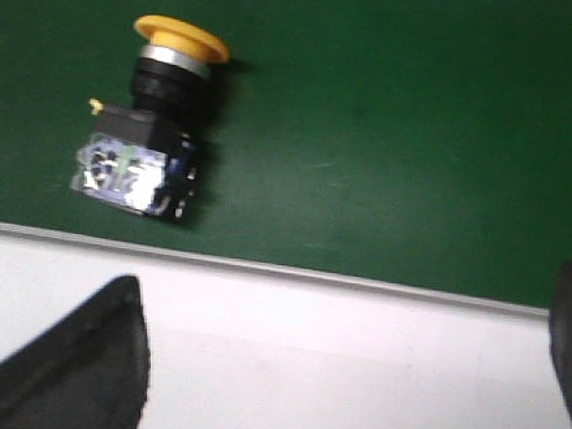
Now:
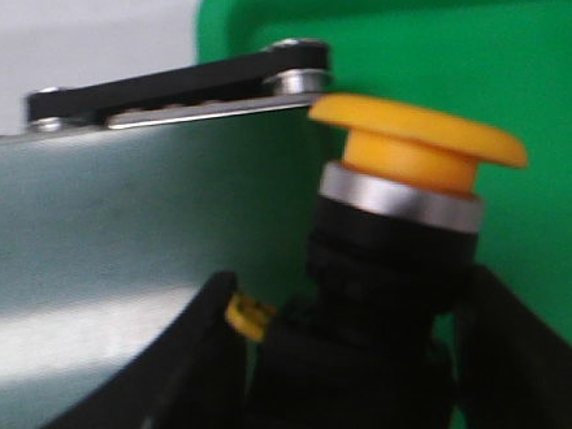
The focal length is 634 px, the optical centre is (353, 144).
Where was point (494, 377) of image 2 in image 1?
on the gripper
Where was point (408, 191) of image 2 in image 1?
moved
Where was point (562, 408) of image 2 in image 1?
on the gripper
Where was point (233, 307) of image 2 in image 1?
on the gripper
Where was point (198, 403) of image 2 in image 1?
on the gripper
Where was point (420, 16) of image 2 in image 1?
out of view
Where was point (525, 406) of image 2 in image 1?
on the gripper
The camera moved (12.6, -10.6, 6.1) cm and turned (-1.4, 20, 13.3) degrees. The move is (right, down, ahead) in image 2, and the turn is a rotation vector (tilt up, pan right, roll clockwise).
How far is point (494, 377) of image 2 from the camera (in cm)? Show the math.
Match in image 1: it moves with the camera, so can't triangulate
Depth by eye ≈ 7.8 cm
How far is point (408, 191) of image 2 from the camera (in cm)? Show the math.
Match in image 1: it moved, so can't triangulate
Depth by eye ≈ 9.7 cm
